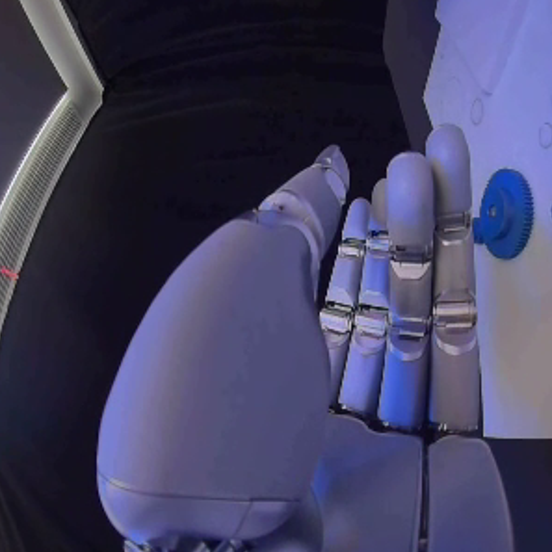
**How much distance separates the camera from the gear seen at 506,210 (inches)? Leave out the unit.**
5.4

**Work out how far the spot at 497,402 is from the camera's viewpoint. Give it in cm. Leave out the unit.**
15.8

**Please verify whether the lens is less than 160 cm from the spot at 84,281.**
yep

